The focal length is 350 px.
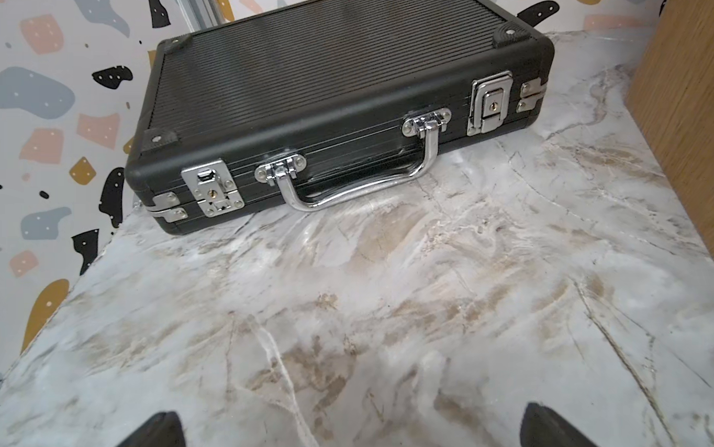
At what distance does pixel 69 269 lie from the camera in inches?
12.08

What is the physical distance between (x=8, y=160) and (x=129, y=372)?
0.19 metres

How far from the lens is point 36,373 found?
0.685 feet

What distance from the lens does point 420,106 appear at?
0.24 metres

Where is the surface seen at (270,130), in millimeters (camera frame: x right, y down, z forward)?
(-55, -55, 224)

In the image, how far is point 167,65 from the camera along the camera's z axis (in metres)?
0.31

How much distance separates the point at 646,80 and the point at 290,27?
28.3cm

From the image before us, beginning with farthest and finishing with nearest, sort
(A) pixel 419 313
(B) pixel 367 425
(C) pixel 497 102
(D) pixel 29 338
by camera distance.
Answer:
(D) pixel 29 338 > (C) pixel 497 102 > (A) pixel 419 313 > (B) pixel 367 425

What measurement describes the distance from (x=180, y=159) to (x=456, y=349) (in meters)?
0.19

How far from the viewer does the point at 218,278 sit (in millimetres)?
235

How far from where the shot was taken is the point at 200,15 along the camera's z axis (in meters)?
0.42

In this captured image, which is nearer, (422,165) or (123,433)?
(123,433)

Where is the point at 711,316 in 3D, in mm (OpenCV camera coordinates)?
(174, 43, 174)

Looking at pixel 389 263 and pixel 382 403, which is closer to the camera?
pixel 382 403

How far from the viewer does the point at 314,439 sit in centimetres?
16.6

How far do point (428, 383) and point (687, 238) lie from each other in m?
0.17

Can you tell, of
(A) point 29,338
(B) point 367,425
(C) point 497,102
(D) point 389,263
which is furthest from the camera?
(A) point 29,338

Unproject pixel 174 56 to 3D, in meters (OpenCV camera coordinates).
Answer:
(-0.165, -0.141, 0.317)

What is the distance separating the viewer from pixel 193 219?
0.25 meters

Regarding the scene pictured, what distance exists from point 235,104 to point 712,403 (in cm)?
29.8

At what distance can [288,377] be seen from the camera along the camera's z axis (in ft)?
0.61

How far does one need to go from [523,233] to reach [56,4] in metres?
0.40

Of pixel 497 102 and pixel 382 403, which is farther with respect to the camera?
pixel 497 102
